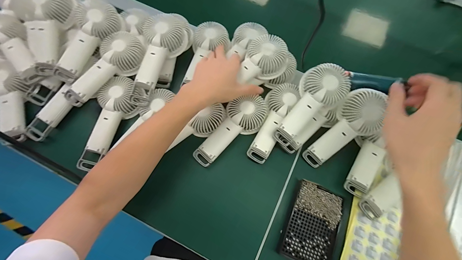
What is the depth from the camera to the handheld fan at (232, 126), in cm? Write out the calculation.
Edge pixels: (192, 156), (264, 101)
Physical size across the view: about 18.5 cm
Size in the image = sqrt((264 - 192)^2 + (156 - 101)^2) = 91 px
Focal length: about 200 px
Distance = focal length * physical size / size in the image = 200 * 18.5 / 91 = 40.7 cm
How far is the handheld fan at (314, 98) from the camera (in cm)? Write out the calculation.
Edge pixels: (273, 136), (346, 75)
Physical size across the view: about 18.7 cm
Size in the image = sqrt((346 - 273)^2 + (136 - 75)^2) = 95 px
Distance = focal length * physical size / size in the image = 200 * 18.7 / 95 = 39.4 cm
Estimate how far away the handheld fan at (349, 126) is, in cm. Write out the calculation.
Edge pixels: (376, 90), (316, 167)
Physical size across the view: about 19.2 cm
Size in the image = sqrt((376 - 316)^2 + (167 - 90)^2) = 98 px
Distance = focal length * physical size / size in the image = 200 * 19.2 / 98 = 39.2 cm
